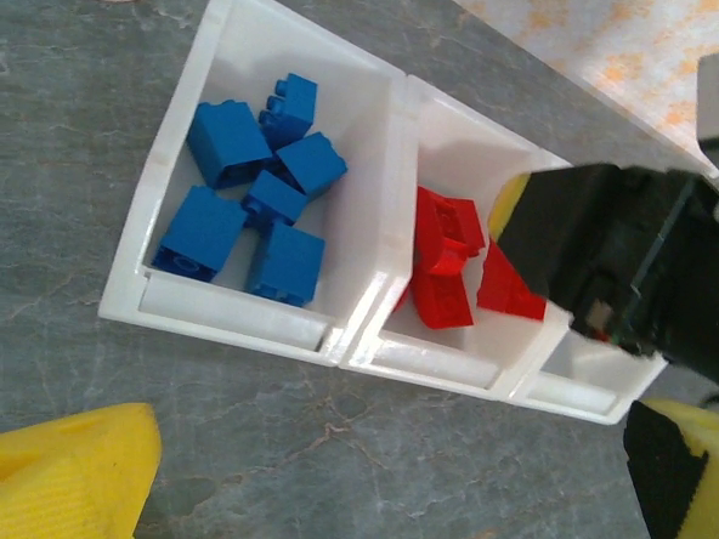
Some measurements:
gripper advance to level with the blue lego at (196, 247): 14.4 centimeters
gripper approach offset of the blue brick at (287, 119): 21.8 centimeters
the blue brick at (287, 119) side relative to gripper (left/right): left
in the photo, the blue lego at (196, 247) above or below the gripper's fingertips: above
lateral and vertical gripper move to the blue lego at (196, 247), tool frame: left: 9.6 centimeters and down: 3.1 centimeters
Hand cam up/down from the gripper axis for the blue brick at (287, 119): up
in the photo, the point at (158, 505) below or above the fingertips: below
